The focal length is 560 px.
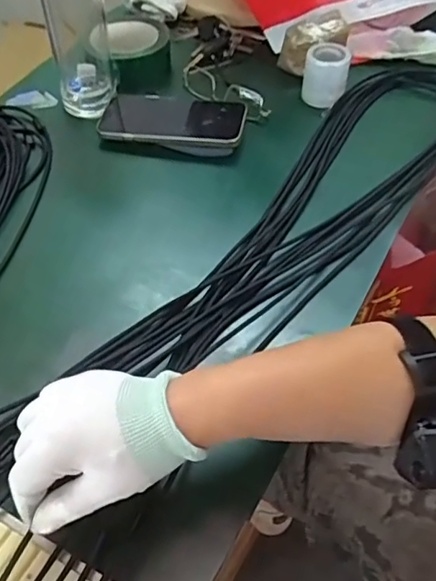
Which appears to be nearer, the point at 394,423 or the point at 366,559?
the point at 394,423

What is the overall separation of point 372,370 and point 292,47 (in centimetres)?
47.8

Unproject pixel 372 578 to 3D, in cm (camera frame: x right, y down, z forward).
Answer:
(12.4, 23.3, 43.7)

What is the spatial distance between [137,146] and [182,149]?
5.2 centimetres

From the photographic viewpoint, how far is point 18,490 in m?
0.313

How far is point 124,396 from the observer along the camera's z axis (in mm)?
328

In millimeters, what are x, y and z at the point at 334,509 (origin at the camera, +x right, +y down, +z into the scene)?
(94, 179, 444)

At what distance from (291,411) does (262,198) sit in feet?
1.078

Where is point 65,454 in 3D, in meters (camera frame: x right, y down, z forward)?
(-0.085, 0.092, 0.301)

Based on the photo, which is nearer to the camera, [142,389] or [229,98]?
[142,389]

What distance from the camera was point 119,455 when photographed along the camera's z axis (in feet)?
0.991

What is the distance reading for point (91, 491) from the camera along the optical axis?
0.312 m

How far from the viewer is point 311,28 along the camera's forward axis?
68.5cm

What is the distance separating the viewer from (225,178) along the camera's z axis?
2.024 ft

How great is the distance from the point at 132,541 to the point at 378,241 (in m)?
0.349

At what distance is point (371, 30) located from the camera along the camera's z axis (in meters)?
0.754

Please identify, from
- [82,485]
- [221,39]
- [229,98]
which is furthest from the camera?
[221,39]

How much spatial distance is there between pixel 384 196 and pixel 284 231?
109mm

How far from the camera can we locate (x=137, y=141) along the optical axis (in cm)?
62.1

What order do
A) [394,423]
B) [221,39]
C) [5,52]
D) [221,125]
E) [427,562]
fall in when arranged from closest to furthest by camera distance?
[394,423] < [427,562] < [221,125] < [221,39] < [5,52]

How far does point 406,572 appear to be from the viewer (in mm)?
409

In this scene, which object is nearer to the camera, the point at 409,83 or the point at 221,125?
the point at 221,125

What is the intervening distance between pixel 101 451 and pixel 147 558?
0.093 meters
